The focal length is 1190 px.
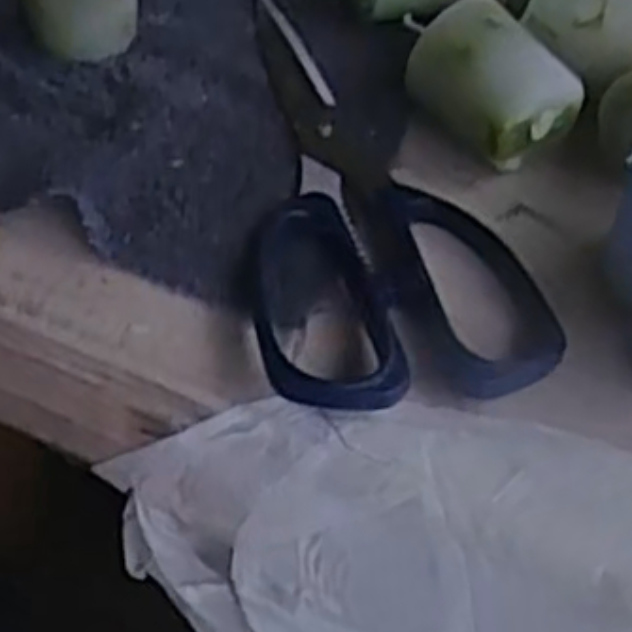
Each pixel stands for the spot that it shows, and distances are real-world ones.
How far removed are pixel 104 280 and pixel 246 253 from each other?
0.128 feet

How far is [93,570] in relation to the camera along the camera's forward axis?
2.963 feet

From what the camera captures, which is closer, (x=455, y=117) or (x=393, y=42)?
(x=455, y=117)

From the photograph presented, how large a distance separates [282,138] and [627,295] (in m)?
0.111

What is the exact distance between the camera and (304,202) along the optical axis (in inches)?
13.28

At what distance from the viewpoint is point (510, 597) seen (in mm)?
284

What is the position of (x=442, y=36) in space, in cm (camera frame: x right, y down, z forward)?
(3.7, -8.2, 35.6)

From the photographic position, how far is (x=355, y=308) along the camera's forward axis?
1.044 feet

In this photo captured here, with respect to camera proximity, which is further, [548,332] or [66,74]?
[66,74]

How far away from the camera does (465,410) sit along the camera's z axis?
300mm

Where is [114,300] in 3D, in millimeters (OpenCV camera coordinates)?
(-54, -4, 319)

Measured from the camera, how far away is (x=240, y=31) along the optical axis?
0.396 metres

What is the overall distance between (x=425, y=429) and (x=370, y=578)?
0.139ft

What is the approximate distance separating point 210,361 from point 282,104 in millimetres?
101

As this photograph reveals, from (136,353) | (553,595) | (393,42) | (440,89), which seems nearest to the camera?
(553,595)

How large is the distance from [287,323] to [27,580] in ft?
2.199

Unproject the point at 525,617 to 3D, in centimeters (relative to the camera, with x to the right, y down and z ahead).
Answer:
(5.1, 7.4, 28.6)

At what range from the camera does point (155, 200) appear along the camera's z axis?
33.9cm

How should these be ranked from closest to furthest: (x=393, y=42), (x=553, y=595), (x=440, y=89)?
(x=553, y=595)
(x=440, y=89)
(x=393, y=42)

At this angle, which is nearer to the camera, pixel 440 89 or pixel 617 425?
pixel 617 425

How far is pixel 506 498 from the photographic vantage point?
28.6 centimetres

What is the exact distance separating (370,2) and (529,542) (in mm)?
200

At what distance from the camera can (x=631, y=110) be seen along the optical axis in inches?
13.93
